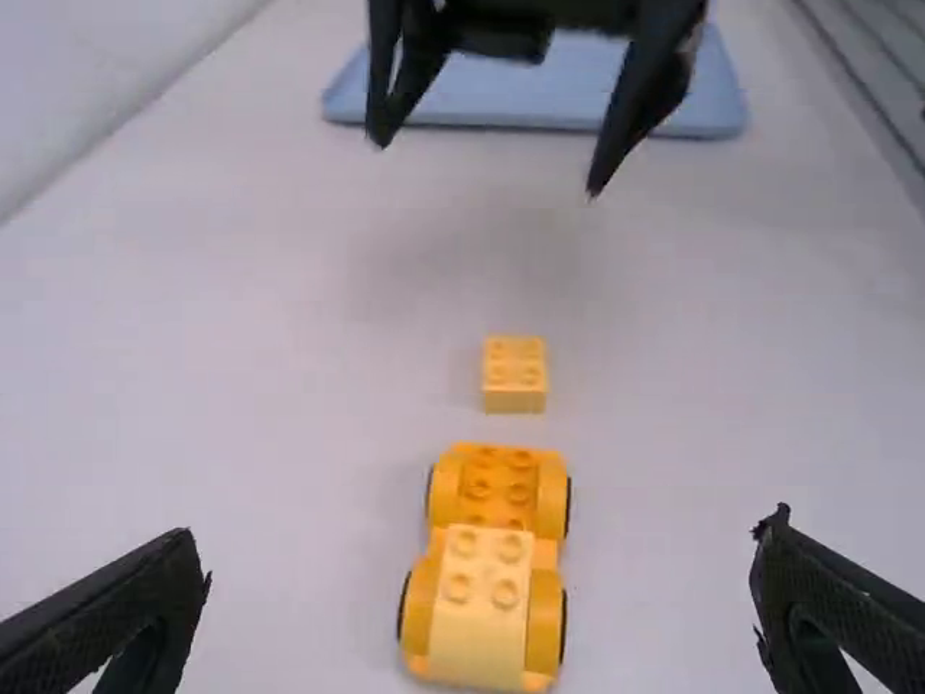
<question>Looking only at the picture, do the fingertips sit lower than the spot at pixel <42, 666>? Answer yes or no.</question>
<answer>no</answer>
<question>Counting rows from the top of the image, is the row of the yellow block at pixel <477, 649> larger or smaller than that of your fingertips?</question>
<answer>larger</answer>
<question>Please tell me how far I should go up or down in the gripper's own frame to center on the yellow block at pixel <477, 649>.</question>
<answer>9.9 centimeters down</answer>
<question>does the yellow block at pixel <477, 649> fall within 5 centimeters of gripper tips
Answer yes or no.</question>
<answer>no</answer>
